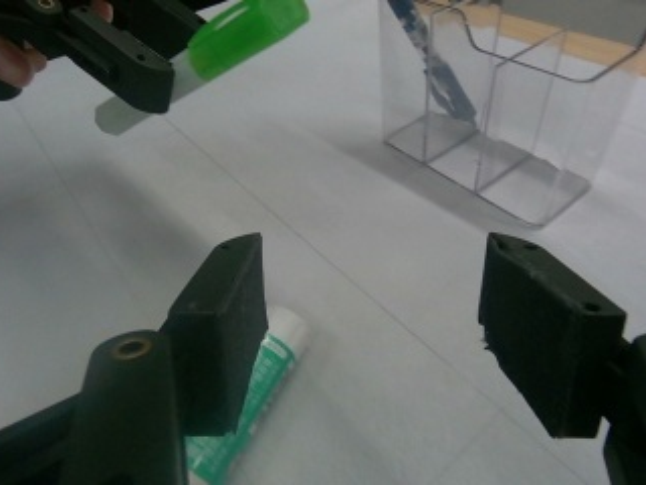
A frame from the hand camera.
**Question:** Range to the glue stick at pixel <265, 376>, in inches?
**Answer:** 6.8 inches

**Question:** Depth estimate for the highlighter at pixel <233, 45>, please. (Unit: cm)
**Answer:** 14.7 centimeters

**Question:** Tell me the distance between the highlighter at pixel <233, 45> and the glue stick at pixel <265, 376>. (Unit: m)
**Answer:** 0.121 meters

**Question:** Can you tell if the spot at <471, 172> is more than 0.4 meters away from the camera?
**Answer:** No

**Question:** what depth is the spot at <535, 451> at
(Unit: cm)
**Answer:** 16.2 centimeters

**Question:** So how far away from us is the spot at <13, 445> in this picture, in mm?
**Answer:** 59 millimeters

